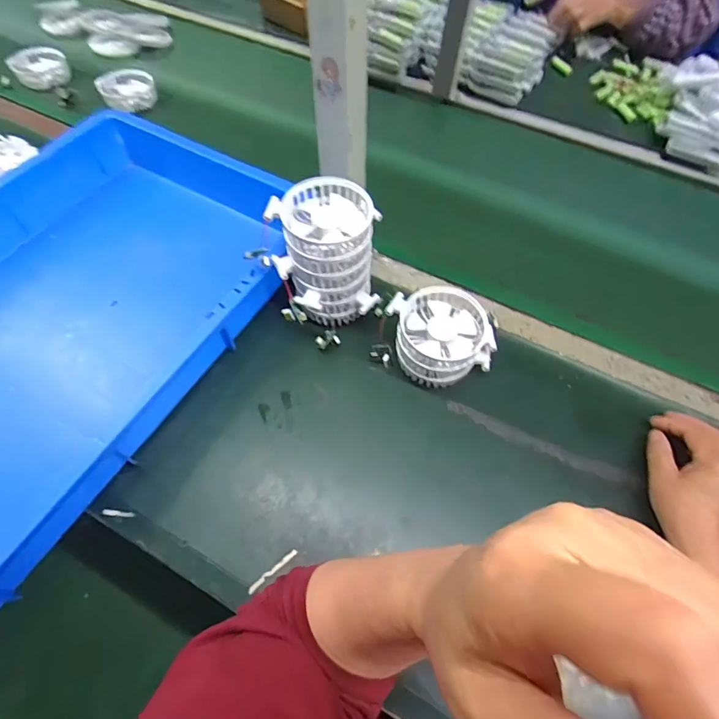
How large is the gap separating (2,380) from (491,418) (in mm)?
547

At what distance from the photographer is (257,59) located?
0.82 metres

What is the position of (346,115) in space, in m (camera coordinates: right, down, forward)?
(-0.012, -0.231, 0.408)

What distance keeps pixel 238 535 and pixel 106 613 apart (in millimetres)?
818

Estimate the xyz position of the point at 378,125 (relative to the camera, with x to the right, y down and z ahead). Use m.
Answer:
(0.038, -0.463, 0.853)

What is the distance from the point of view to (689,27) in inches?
30.44

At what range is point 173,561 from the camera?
40.5 centimetres

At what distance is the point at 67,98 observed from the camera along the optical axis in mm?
732

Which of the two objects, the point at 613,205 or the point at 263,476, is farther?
the point at 613,205

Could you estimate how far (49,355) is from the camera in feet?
1.63

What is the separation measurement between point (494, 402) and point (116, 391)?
42.7cm

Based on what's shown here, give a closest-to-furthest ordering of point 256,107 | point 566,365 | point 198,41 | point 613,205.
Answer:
1. point 566,365
2. point 613,205
3. point 256,107
4. point 198,41

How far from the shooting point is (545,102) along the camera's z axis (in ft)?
2.57

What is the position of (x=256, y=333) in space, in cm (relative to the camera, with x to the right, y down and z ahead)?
(-12.5, -3.2, 52.3)

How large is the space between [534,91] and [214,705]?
0.97 meters

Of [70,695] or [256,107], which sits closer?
[256,107]

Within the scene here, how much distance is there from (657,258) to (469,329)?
0.45m

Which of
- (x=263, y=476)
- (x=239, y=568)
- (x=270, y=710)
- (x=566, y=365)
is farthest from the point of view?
(x=566, y=365)

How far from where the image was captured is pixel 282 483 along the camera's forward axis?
0.44 meters

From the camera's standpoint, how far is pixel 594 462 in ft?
1.47

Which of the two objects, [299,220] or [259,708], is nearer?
[259,708]

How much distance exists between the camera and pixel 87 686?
0.93 metres

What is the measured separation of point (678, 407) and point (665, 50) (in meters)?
0.74
